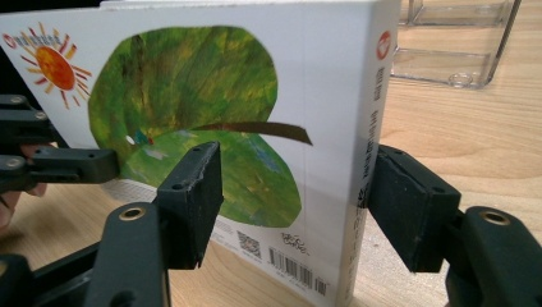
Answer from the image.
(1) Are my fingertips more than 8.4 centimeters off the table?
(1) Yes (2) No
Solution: 2
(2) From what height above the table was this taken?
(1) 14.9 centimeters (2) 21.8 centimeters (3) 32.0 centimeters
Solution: 1
